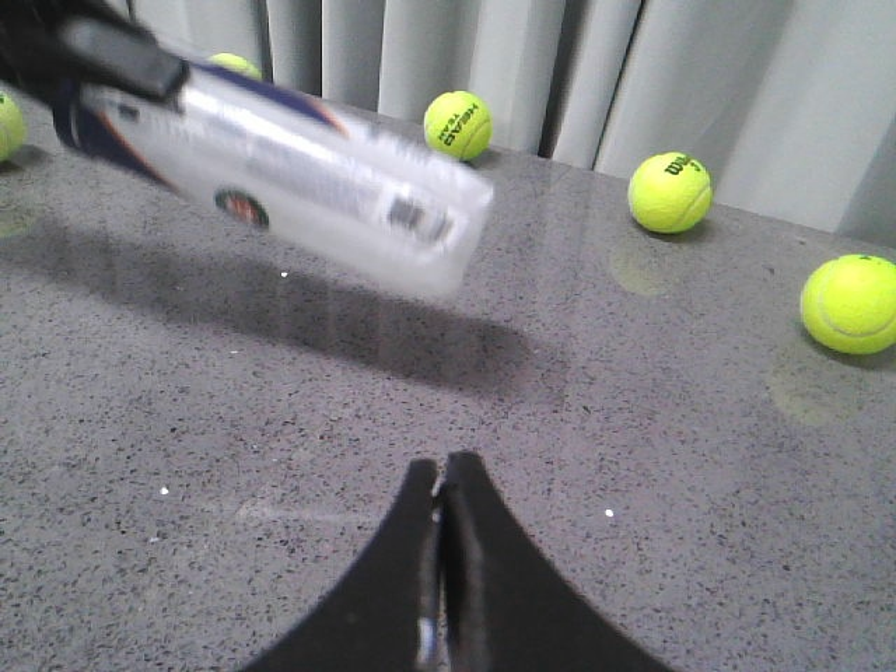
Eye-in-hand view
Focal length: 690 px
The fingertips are 17.2 centimeters off the work surface.
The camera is 26.4 centimeters above the work surface.
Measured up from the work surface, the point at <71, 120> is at 13.2 centimeters.
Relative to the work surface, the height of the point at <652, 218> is 1.8 centimeters.
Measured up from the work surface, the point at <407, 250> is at 10.1 centimeters.
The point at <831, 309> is 3.7 centimeters above the work surface.
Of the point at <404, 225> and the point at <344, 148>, the point at <404, 225> is lower.
